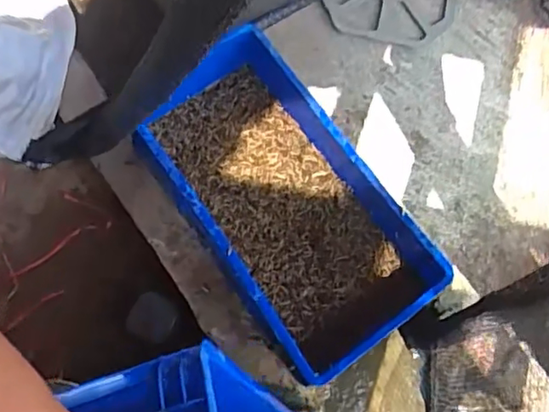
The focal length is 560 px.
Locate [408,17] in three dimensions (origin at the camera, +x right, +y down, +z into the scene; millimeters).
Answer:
(391, -548, 1621)

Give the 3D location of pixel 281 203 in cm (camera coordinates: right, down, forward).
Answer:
(1.5, -0.6, 118.8)

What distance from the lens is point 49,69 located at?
4.518 feet

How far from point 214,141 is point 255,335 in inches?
16.83

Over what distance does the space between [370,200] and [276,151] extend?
0.244 m

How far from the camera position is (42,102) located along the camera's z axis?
4.382ft

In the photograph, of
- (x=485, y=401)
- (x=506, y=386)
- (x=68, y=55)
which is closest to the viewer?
(x=506, y=386)

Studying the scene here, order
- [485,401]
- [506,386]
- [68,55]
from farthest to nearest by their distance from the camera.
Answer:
1. [68,55]
2. [485,401]
3. [506,386]

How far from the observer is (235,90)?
1283 mm

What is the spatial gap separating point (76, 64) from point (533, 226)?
4.024ft

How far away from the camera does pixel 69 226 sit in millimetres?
1404

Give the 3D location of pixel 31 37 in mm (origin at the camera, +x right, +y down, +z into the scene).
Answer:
(-559, -387, 1312)

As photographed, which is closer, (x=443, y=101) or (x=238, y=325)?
(x=238, y=325)

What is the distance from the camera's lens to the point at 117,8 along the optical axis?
5.407ft

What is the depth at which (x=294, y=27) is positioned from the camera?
1730 millimetres

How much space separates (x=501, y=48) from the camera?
1609 millimetres

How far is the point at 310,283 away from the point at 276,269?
0.075 m

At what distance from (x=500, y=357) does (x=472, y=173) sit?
0.495 metres

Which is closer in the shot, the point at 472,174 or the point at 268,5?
the point at 268,5

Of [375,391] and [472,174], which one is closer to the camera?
[375,391]

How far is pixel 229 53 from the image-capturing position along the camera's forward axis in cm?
120.8

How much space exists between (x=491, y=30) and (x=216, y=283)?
3.673ft

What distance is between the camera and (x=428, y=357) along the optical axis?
1105mm
